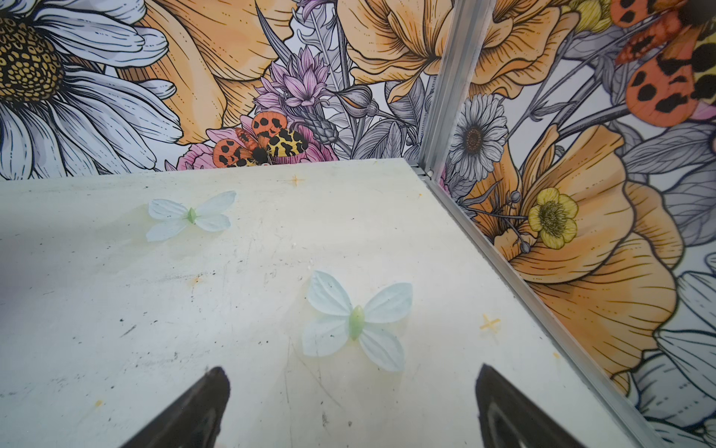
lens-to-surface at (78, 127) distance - 13 inches
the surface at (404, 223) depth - 13 inches
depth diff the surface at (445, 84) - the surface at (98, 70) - 4 inches
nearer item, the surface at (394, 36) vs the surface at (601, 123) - the surface at (601, 123)
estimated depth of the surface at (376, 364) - 8 inches
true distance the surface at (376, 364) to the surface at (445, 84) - 16 inches
